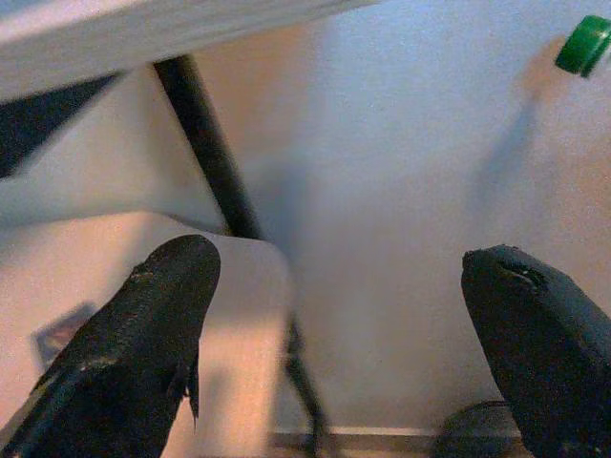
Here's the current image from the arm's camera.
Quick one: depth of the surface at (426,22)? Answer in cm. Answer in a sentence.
Relative to the camera, the surface at (426,22) sits at a depth of 28.5 centimeters.
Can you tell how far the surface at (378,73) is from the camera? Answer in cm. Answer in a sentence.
Relative to the camera, the surface at (378,73) sits at a depth of 31.3 centimeters.
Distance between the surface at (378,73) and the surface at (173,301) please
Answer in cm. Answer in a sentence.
The distance separating the surface at (378,73) and the surface at (173,301) is roughly 28.9 centimeters.
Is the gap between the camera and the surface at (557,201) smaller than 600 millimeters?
Yes.
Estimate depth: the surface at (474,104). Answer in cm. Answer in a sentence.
Measured from the camera, the surface at (474,104) is 32.4 centimeters away.
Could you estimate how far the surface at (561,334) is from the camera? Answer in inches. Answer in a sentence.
The surface at (561,334) has a depth from the camera of 2.6 inches.
